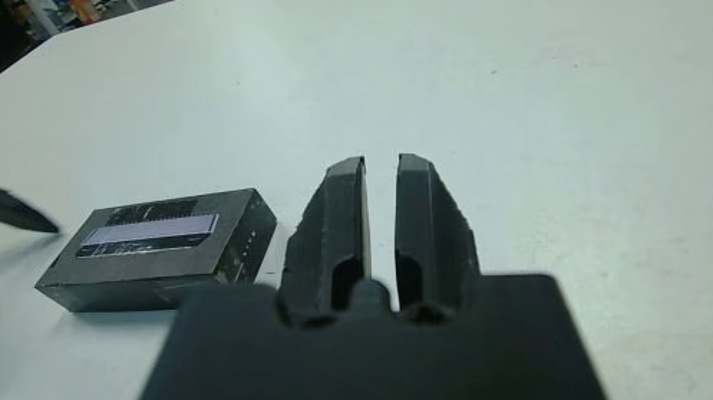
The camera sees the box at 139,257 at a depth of 21.4 centimeters.
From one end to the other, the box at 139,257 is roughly 12.2 centimeters.
